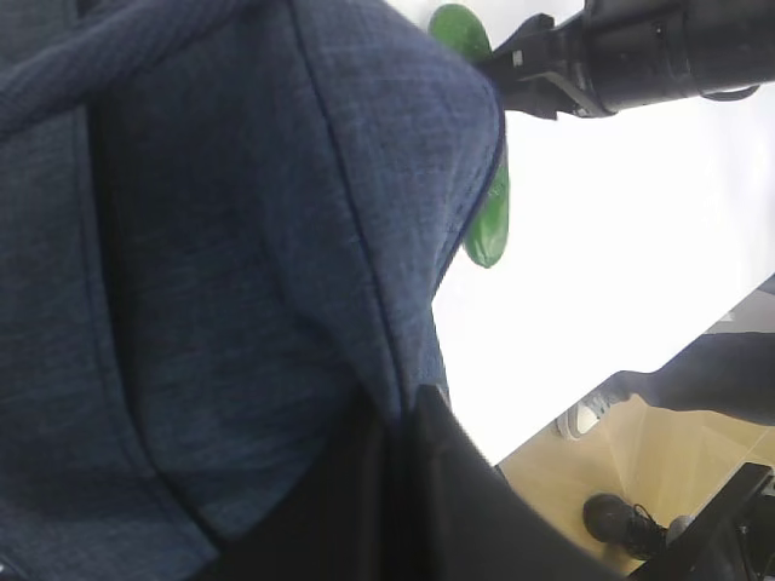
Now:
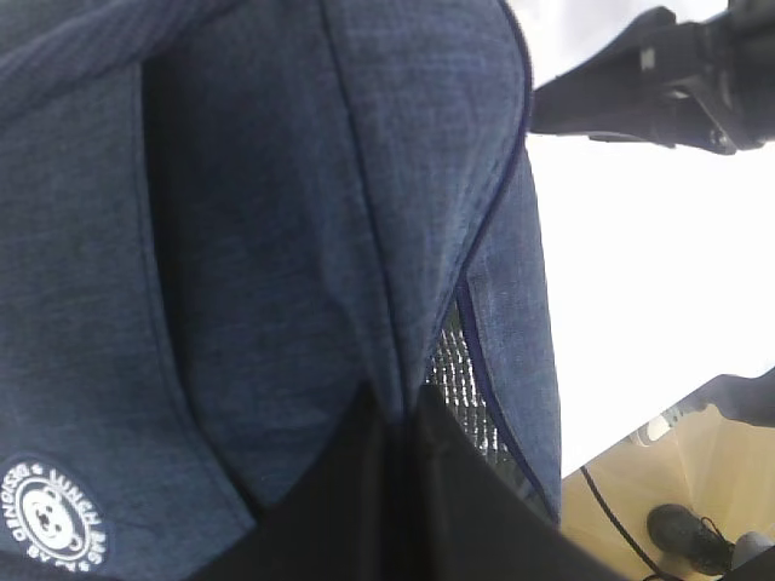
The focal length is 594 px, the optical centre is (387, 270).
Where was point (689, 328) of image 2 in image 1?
[584, 329]
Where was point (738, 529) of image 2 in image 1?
[668, 513]
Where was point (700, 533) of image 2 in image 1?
[633, 520]
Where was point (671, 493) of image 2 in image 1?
[603, 483]
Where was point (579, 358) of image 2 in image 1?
[475, 368]
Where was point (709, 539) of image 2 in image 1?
[642, 525]
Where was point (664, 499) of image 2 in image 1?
[597, 490]
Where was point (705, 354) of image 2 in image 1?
[601, 353]
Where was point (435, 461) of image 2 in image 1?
on the gripper
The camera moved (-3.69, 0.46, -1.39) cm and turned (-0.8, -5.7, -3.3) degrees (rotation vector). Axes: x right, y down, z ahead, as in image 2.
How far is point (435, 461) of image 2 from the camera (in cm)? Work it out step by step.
Same point in image 1: it moves with the camera, so can't triangulate
Depth by eye ≈ 8.7 cm
